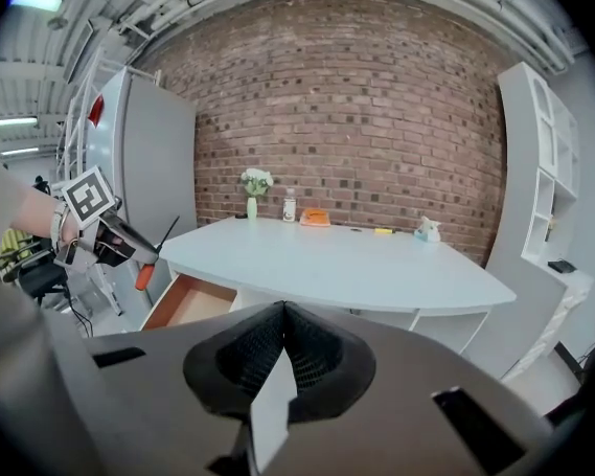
(1) distance from camera to the point at (143, 277)?
Solution: Roughly 21.5 centimetres.
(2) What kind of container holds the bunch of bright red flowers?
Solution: The flowers are white; they're in a vase.
(3) How much further from the camera does point (364, 208) appear to be than point (336, 249)?
Solution: 29.0 centimetres farther.
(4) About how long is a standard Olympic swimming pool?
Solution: 50 metres
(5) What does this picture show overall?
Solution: A wide-angle view past a dark gripper shows a white desk with a few small items on it in front of a brick wall, and a person's arm reaching in from the left.
(6) Is point (178, 277) less than 40 centimetres out from the lens?
Solution: No
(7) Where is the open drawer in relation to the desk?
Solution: The open drawer is under the left side of the desktop.
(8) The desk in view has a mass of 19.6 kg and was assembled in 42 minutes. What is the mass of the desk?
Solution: 19.6 kg
(9) How far back from the lens is the drawer at (190, 302)?
Solution: Approximately 53.5 centimetres.
